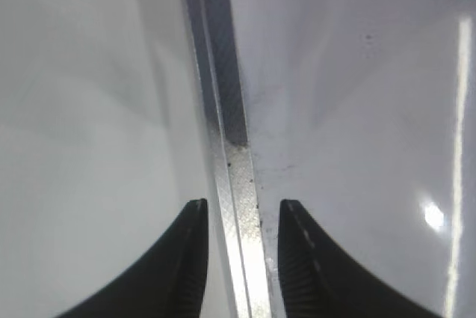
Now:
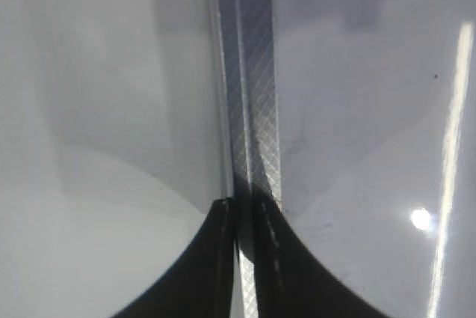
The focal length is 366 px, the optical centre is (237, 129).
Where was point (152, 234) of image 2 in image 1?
[144, 175]
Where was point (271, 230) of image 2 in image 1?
on the gripper
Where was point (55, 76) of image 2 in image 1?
[65, 45]
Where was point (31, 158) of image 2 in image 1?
[48, 111]
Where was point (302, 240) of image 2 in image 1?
[267, 179]
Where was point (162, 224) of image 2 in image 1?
[153, 167]
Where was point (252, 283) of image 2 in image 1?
[228, 215]
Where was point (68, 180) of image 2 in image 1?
[77, 129]
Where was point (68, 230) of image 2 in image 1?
[77, 171]
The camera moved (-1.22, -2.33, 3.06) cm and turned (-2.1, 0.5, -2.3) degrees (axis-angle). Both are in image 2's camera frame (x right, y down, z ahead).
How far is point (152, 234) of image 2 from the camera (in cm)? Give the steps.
In image 1: (144, 175)
Lens distortion: small
Without the rotation = (144, 175) rotated by (2.1, -0.5, 2.3) degrees = (139, 158)
Shift in y = 158 − 234 = -76 px
Pixels from centre = 158 − 129 = 29 px
Depth = (focal length × move down − pixels from centre × move ahead) ÷ shift = (366 × (-2.33) − 29 × 3.06) ÷ (-76) = (-852.78 − 88.74) ÷ (-76) = -941.52 ÷ (-76) = 12.4 cm
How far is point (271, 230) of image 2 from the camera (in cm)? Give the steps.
In image 1: it moves with the camera, so can't triangulate
Depth ≈ 9.5 cm
